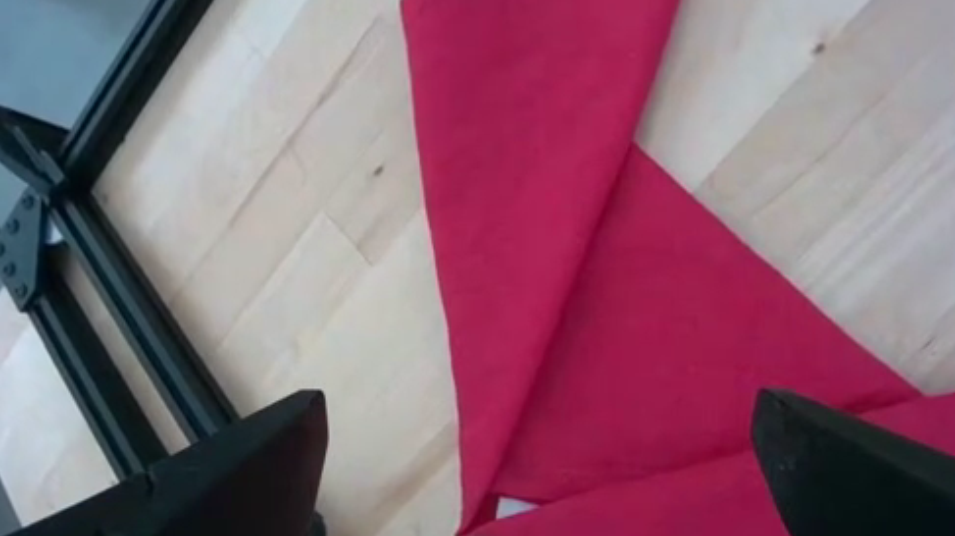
Operator: How far does the arm still need to advance before the fingertips are even with the red cloth at pixel (628, 324)?
Robot: 140mm.
Operator: How far should the hand move laterally to line up with the red cloth at pixel (628, 324)?
Robot: Right: 45mm.
